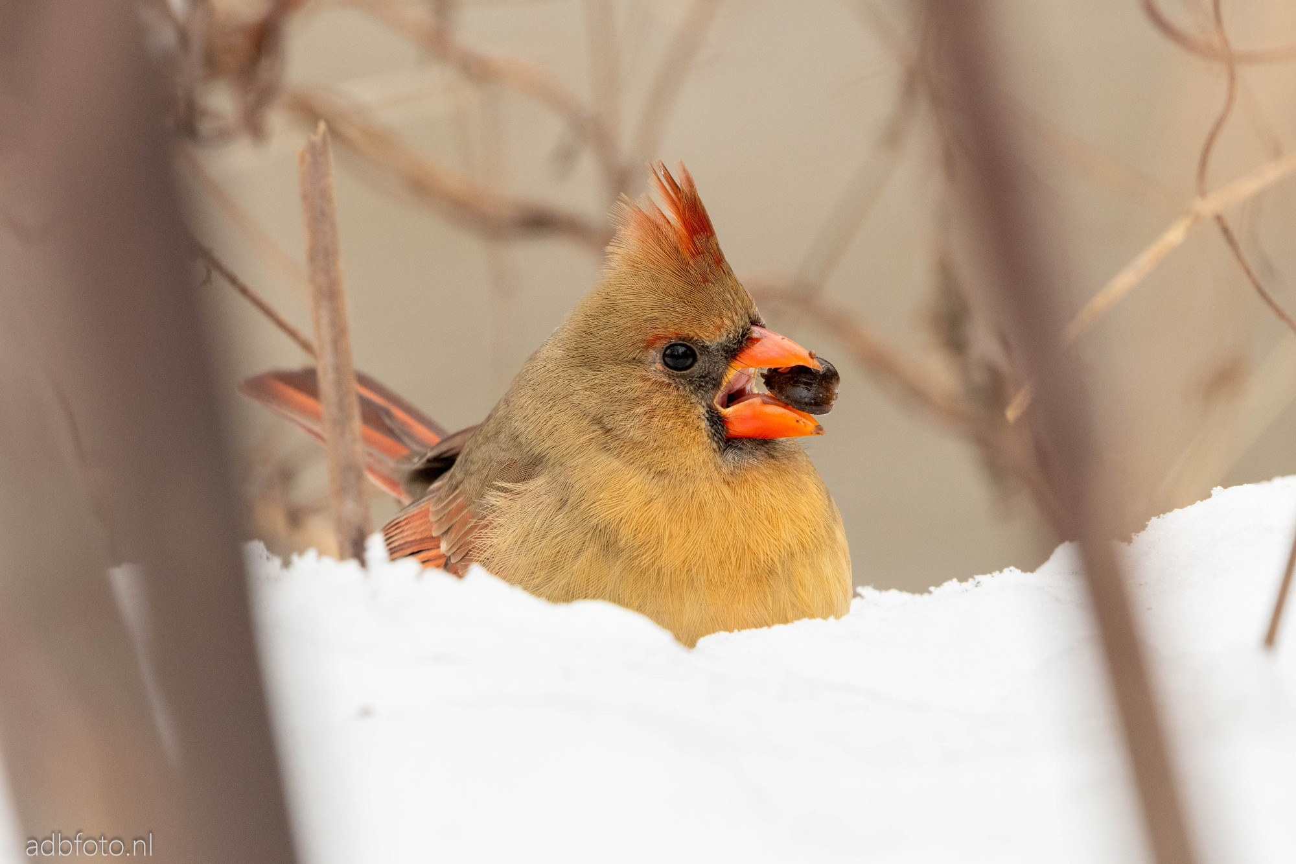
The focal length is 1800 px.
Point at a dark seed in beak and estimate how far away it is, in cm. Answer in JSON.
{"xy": [805, 385], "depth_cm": 35.9}
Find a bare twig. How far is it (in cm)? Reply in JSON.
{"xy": [332, 347], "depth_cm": 34.6}
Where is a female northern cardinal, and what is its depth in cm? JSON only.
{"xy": [626, 449], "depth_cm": 35.6}
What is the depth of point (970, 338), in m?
0.46
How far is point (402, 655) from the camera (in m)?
0.27
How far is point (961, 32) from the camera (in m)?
0.19
